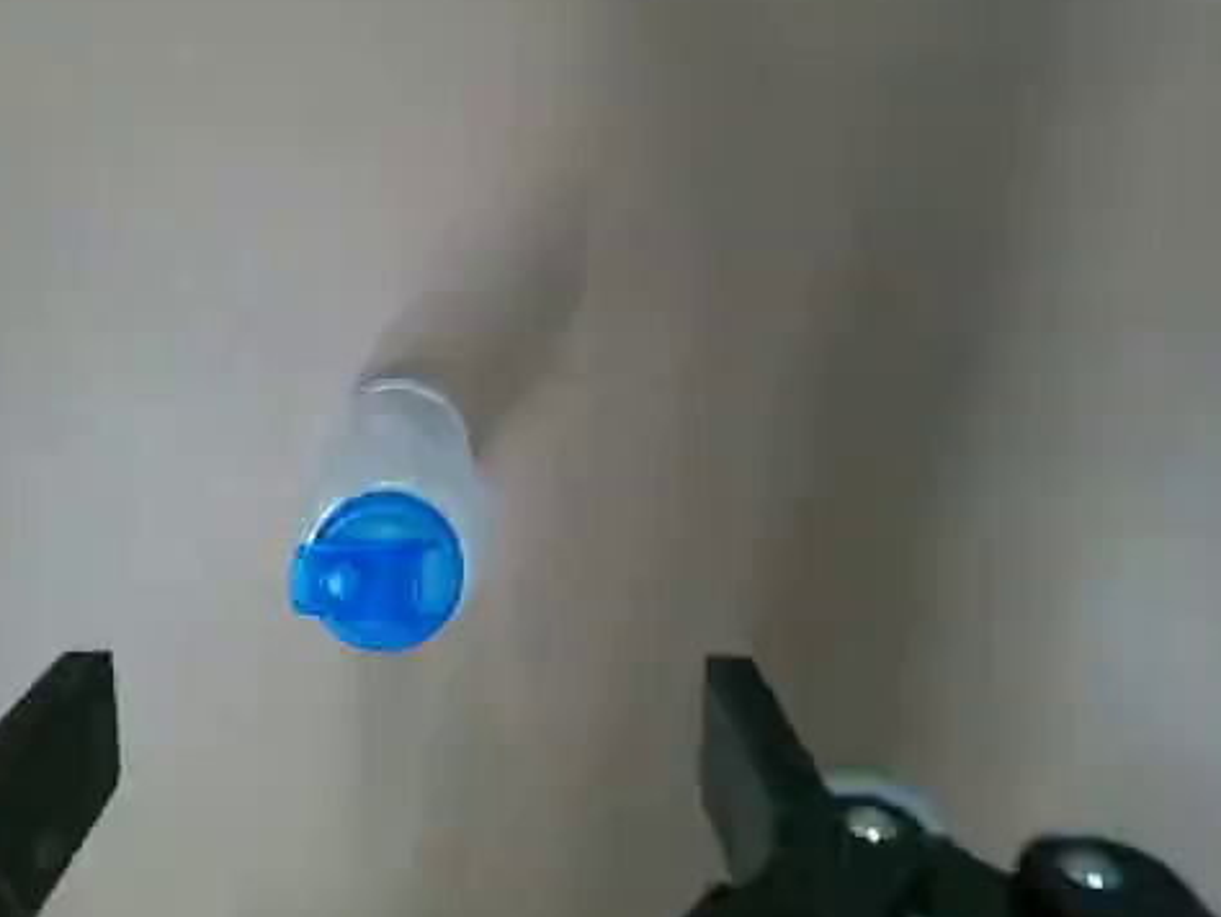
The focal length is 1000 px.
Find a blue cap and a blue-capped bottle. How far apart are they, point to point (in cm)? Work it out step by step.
Blue cap: at (379, 565), depth ≈ 38.8 cm
Blue-capped bottle: at (397, 513), depth ≈ 40.0 cm
Gap in the image plane ≈ 1.9 cm
Depth gap = 40.0 - 38.8 = 1.2 cm
Distance = sqrt(gap in the image plane^2 + depth gap^2) = sqrt(1.9^2 + 1.2^2) = 2.2 cm
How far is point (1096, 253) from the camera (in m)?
0.647
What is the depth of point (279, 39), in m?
0.600
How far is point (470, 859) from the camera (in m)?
0.662
